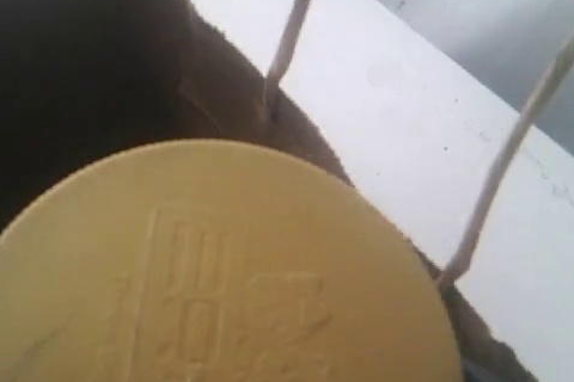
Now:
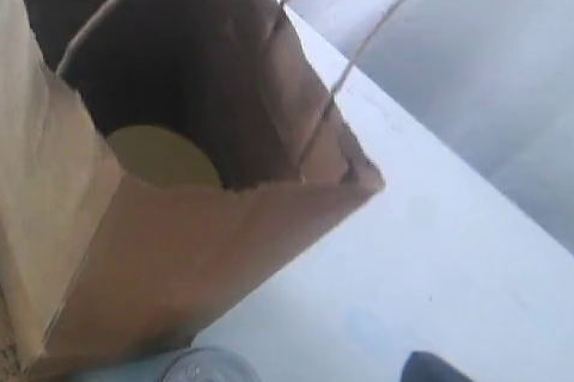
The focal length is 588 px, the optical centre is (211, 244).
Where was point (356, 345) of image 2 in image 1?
out of view
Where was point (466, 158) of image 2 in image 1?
out of view
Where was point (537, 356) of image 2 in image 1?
out of view
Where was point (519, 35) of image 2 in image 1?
out of view
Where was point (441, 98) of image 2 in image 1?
out of view
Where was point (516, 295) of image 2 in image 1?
out of view
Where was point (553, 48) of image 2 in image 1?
out of view
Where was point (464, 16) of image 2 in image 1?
out of view
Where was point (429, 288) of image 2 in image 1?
out of view
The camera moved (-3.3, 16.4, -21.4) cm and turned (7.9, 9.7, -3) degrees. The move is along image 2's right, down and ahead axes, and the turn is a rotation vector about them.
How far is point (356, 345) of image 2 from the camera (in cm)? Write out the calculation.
Same point in image 1: out of view, so can't triangulate
Estimated depth: about 56.2 cm
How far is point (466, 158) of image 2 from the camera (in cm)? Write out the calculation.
Same point in image 1: out of view, so can't triangulate
Estimated depth: about 79.5 cm
